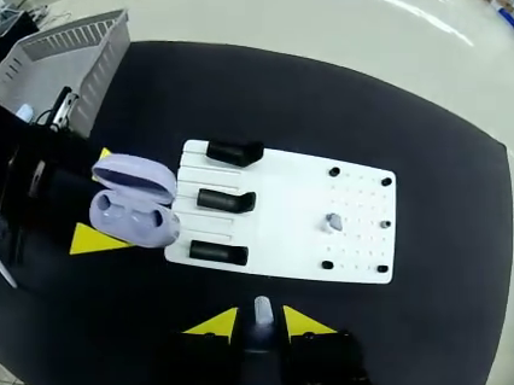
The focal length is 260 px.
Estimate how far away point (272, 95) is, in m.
0.34
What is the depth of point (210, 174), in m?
0.31
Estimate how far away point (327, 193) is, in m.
0.32
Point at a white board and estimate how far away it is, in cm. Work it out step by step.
Location: (287, 238)
Edge pixels: (277, 276), (293, 154)
Size in pixels = √((293 - 277)² + (276 - 154)²) = 123 px
True size ≈ 15.6 cm
Depth = focal length × true size / size in pixels = 260 × 15.6 / 123 = 33.0 cm
